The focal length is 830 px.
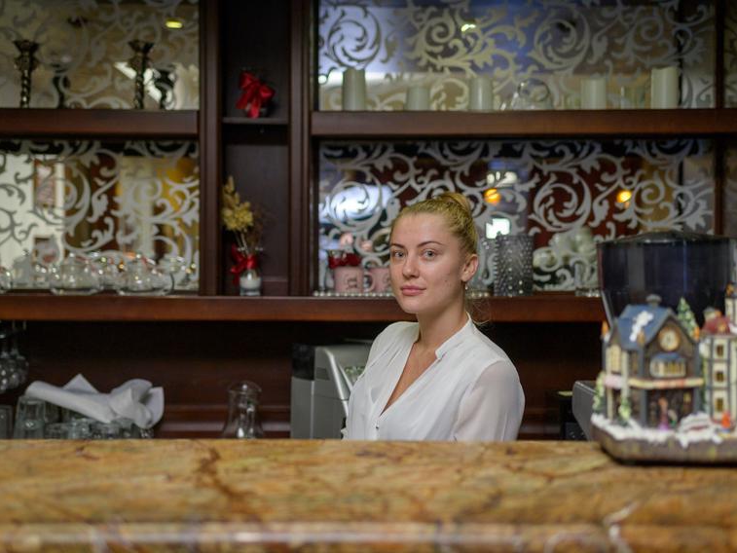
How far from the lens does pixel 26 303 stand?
293cm

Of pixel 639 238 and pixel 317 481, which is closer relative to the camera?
pixel 317 481

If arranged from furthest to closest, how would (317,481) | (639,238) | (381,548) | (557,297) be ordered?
(557,297)
(639,238)
(317,481)
(381,548)

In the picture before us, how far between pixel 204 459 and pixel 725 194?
2608mm

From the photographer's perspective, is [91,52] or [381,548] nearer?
[381,548]

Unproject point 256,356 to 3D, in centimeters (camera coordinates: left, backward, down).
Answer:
(45, -337, 32)

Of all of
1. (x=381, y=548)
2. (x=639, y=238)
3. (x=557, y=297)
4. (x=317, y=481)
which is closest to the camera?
(x=381, y=548)

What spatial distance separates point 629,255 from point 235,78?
2.32 metres

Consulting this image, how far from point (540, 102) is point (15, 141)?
2054 mm

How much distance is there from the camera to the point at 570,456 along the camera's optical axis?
1203 millimetres

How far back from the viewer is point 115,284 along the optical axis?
3.09 meters

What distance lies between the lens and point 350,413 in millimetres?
2215

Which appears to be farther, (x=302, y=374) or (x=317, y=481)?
(x=302, y=374)

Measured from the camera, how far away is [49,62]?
10.7 ft

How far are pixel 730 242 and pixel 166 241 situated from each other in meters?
2.41

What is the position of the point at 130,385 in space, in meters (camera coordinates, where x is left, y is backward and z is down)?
(0.91, -3.23, 0.42)

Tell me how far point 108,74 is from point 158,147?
0.33 meters

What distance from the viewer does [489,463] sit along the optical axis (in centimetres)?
116

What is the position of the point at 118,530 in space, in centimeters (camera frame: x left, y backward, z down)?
(27, -91, 27)

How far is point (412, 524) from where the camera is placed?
0.90 m

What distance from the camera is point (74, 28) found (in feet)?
10.7

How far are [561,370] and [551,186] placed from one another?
740 millimetres

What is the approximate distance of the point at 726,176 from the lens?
3.16m
